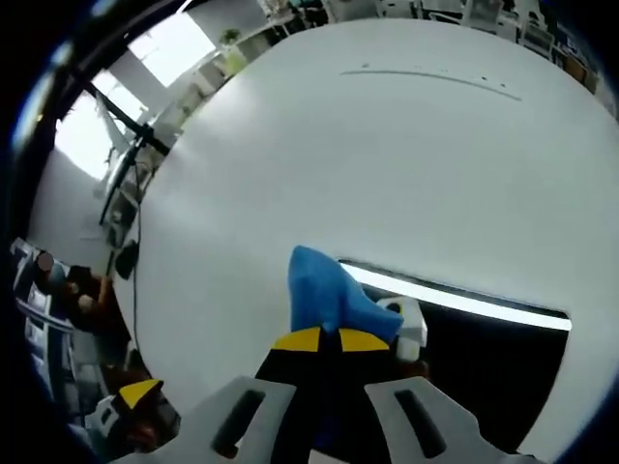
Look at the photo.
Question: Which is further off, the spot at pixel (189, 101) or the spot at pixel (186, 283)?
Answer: The spot at pixel (189, 101)

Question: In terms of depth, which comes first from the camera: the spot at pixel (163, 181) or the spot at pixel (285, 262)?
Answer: The spot at pixel (285, 262)

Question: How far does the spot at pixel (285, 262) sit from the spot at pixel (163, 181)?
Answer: 40.7 centimetres

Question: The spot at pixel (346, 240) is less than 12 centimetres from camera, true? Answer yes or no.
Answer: No

